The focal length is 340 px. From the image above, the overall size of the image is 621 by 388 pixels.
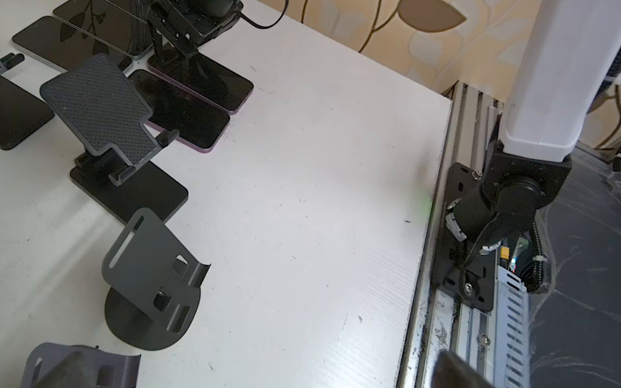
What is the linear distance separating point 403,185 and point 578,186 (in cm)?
31.9

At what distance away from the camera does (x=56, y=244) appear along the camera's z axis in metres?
0.305

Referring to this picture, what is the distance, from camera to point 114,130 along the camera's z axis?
278 mm

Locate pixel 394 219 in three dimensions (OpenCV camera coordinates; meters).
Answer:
(0.103, 0.029, 0.458)

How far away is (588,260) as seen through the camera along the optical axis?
524mm

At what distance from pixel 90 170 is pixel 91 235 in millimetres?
70

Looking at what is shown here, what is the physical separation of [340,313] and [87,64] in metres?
0.331

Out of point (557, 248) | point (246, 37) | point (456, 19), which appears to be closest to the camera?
point (557, 248)

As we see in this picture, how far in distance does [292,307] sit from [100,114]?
250 mm

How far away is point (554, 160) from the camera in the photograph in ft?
1.135

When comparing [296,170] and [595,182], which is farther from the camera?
[595,182]

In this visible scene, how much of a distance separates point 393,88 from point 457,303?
33.8cm

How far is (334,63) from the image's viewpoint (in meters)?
0.590

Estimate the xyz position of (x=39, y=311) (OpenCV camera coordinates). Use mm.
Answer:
(-239, 97, 276)

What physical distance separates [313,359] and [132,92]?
0.291 m

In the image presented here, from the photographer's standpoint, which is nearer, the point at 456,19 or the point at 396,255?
the point at 396,255

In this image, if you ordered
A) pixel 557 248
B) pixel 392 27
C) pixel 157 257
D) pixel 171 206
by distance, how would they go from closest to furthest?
pixel 157 257 < pixel 171 206 < pixel 557 248 < pixel 392 27

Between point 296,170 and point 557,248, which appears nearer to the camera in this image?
point 296,170

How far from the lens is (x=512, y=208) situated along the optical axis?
1.239 ft

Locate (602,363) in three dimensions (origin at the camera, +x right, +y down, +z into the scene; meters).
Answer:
(0.322, 0.176, 0.443)

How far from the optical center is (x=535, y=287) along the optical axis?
471mm

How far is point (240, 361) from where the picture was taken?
0.315 m

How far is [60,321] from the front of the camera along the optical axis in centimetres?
27.8
